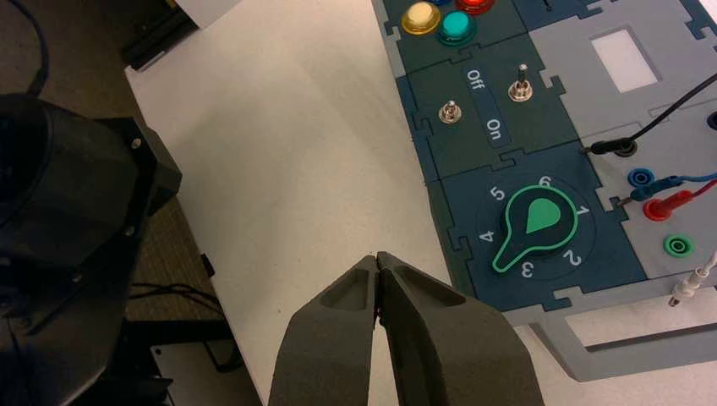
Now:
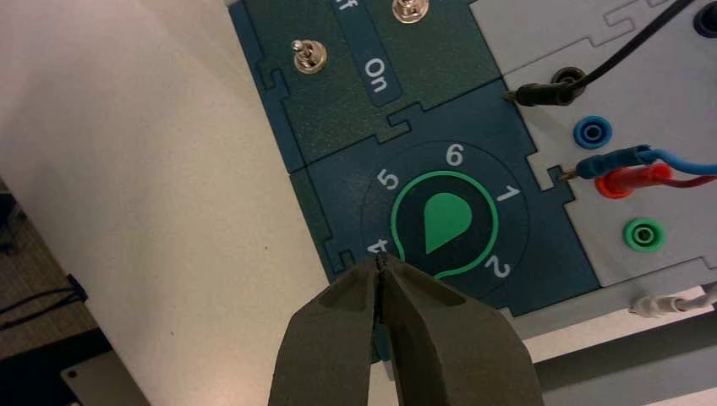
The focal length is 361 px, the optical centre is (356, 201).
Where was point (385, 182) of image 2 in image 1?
[495, 194]
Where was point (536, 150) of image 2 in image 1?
[601, 186]
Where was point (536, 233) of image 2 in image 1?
[600, 238]
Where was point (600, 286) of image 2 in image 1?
[647, 278]
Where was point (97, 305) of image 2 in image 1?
[220, 281]
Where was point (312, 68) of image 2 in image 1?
[451, 120]
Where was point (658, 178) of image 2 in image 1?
[685, 197]
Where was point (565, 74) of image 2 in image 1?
[622, 142]
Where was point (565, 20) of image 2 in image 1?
[622, 111]
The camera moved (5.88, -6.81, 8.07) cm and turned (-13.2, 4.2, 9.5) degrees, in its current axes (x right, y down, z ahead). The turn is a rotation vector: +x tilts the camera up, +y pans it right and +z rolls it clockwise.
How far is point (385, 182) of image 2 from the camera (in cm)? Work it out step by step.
In image 1: (495, 194)
Lens distortion: small
Corrected for the turn = (495, 194) rotated by (13.2, -4.2, -9.5) degrees = (460, 89)
Shift in y = 89 - 182 = -93 px
Pixels from centre = 89 - 201 = -112 px
Depth = (focal length * move down - pixels from centre * move ahead) / shift = (361 * (-6.81) - (-112) * 8.07) / (-93) = (-2458.41 - (-903.84)) / (-93) = -1554.57 / (-93) = 16.7 cm
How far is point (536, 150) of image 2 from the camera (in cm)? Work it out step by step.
In image 1: (601, 186)
Lens distortion: small
Corrected for the turn = (601, 186) rotated by (13.2, -4.2, -9.5) degrees = (562, 64)
Shift in y = 64 - 150 = -86 px
Pixels from centre = 64 - 201 = -137 px
Depth = (focal length * move down - pixels from centre * move ahead) / shift = (361 * (-6.81) - (-137) * 8.07) / (-86) = (-2458.41 - (-1105.59)) / (-86) = -1352.82 / (-86) = 15.7 cm
